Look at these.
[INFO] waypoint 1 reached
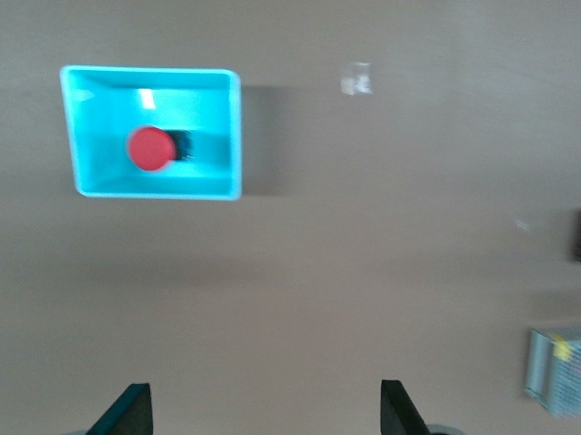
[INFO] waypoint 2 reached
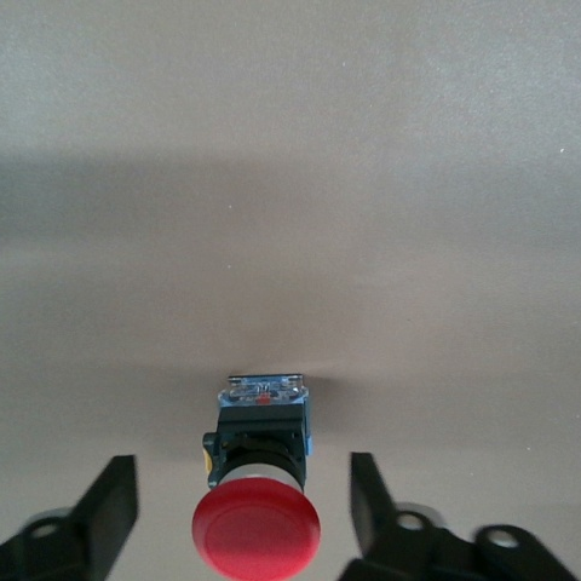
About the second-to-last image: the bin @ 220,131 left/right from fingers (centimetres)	left by 6.4
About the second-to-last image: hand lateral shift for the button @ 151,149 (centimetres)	left by 11.0
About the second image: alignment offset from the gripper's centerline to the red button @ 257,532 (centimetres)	right by 0.5, then down by 0.6
